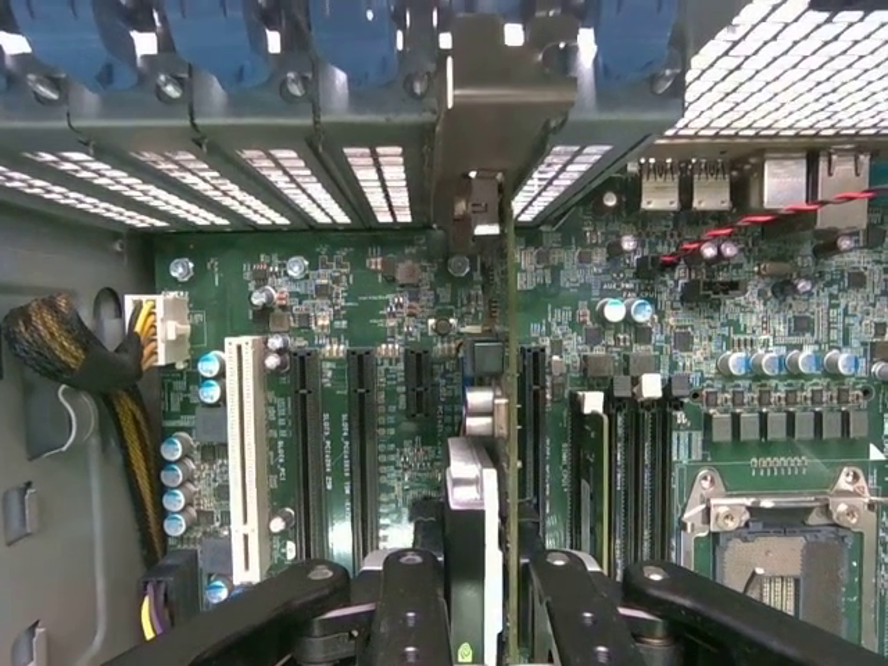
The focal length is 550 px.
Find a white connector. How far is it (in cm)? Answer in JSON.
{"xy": [171, 305], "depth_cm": 18.1}
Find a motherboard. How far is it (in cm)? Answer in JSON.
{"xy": [701, 396], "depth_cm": 20.3}
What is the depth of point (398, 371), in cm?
20.0
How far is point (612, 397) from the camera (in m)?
0.18
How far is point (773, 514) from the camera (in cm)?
20.3
